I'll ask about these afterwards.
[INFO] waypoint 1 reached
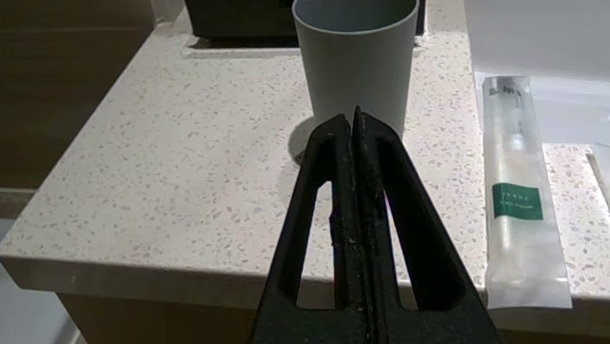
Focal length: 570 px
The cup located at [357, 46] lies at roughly 32.6 cm from the camera.
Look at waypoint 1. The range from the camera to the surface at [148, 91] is 49.3 cm.
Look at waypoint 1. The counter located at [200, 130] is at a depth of 44.5 cm.
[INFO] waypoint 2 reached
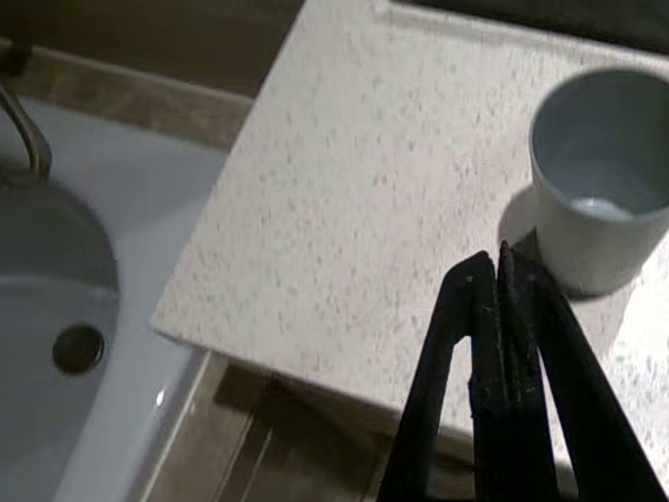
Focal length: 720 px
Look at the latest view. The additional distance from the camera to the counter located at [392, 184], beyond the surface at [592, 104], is 10.5 cm.
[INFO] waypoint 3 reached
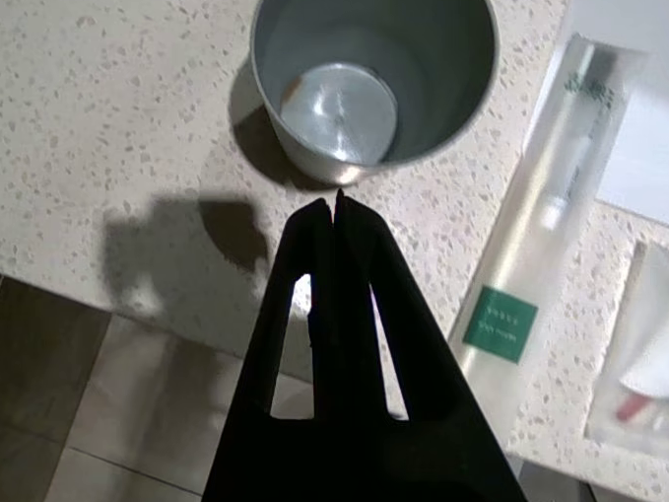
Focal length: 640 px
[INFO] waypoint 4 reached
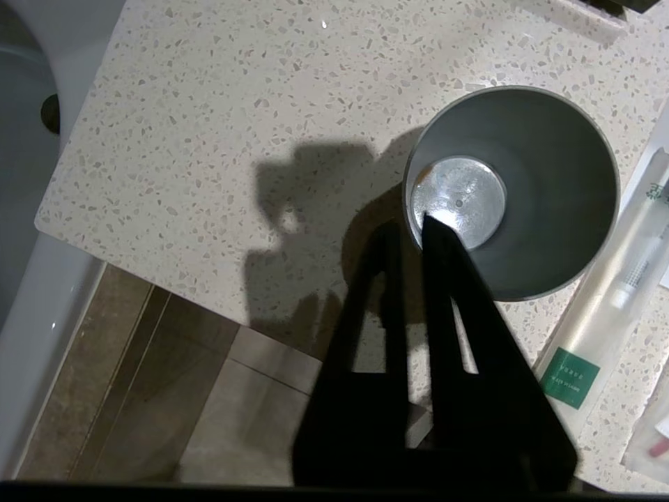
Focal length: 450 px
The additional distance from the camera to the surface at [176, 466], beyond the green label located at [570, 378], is 101.0 cm.
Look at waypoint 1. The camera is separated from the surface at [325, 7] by 37.5 cm.
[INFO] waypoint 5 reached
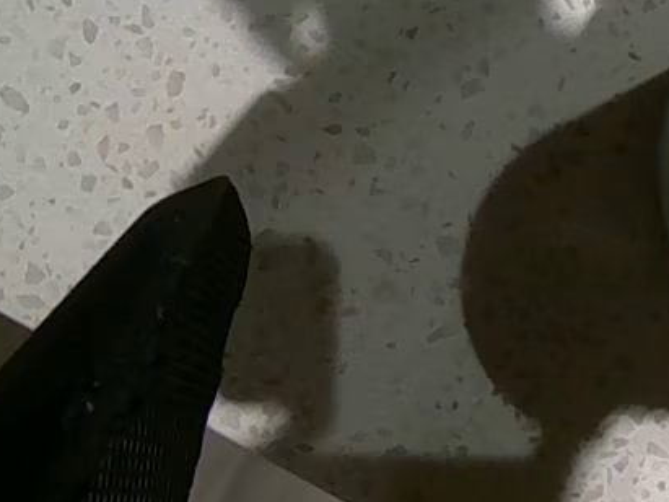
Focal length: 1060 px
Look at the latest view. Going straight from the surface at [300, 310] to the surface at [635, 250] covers 7.8 cm.
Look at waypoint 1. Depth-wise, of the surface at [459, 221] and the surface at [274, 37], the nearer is the surface at [459, 221].
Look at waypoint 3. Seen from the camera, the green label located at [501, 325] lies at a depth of 30.3 cm.
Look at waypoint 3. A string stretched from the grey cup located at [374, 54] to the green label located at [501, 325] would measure 13.7 cm.
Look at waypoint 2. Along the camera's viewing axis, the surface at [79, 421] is 108.1 cm out.
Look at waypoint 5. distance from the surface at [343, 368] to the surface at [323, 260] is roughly 2.6 cm
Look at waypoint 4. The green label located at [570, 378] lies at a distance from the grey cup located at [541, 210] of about 11.0 cm.
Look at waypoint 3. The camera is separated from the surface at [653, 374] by 31.4 cm.
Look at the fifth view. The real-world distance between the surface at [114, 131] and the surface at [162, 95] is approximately 1.4 cm.
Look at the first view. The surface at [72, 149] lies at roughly 44.3 cm from the camera.
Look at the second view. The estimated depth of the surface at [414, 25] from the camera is 48.0 cm.
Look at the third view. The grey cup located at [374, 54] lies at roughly 29.3 cm from the camera.
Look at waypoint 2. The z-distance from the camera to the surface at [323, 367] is 39.8 cm.
